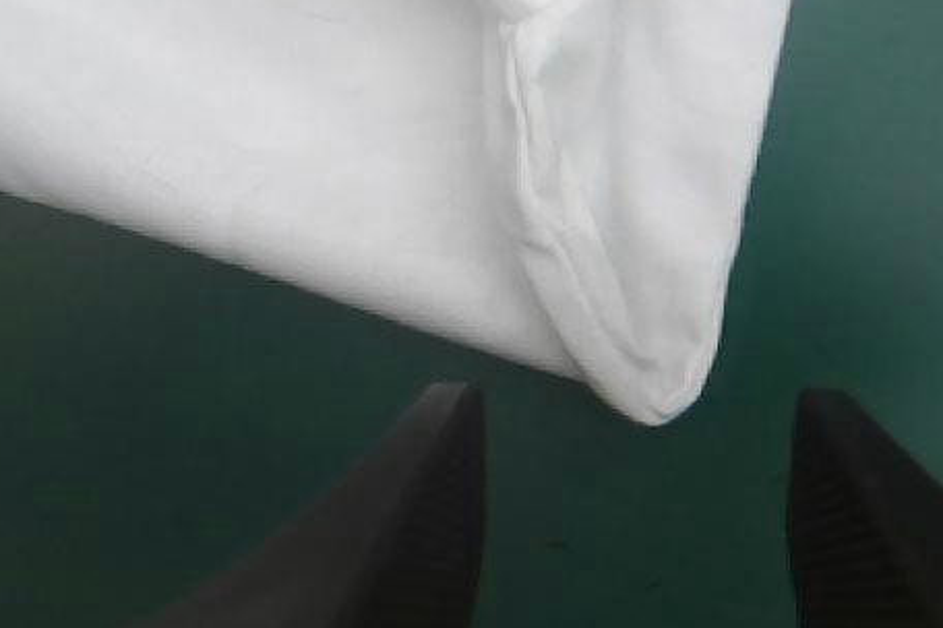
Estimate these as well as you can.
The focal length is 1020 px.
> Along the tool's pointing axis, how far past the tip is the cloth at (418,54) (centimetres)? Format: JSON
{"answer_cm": 8.0}
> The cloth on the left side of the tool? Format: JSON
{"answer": true}
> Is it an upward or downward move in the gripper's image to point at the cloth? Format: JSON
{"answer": "up"}
